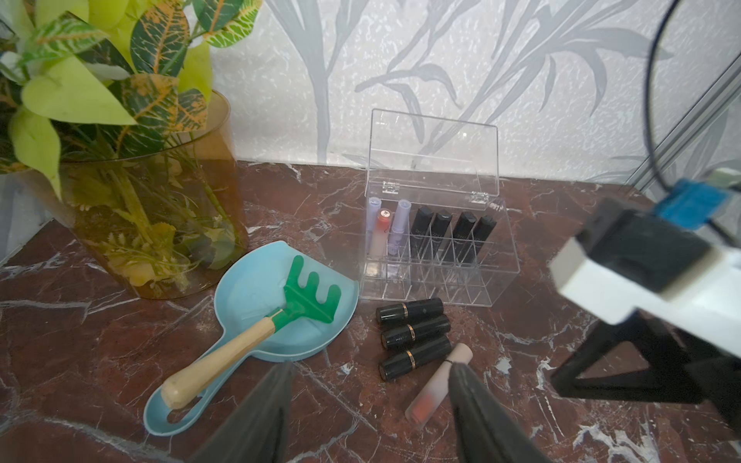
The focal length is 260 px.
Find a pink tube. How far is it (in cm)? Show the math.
Pixel: (435, 387)
Endpoints: (412, 421), (469, 347)
Span in the image = sqrt((469 - 412)^2 + (421 - 347)^2) = 93 px
Physical span: about 9.1 cm
Depth = focal length * physical span / span in the image = 260 * 9.1 / 93 = 25.4 cm
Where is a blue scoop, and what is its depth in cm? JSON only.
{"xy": [249, 288], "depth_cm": 30.3}
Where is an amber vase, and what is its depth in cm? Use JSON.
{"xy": [160, 225], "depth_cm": 23.8}
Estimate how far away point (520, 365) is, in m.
0.29
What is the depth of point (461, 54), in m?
0.46
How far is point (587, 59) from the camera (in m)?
0.49
